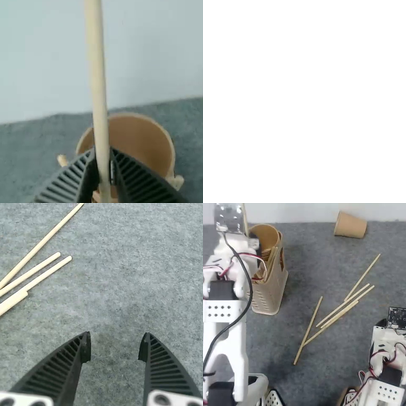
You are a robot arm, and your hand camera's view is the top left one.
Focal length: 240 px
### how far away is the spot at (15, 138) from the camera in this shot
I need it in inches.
About 15 inches.

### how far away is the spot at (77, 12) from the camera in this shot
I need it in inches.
About 13 inches.

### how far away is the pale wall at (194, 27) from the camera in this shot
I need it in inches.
About 14 inches.

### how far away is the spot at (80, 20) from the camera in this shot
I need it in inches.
About 13 inches.

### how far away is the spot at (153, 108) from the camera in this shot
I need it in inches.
About 15 inches.

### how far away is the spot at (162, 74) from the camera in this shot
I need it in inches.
About 16 inches.

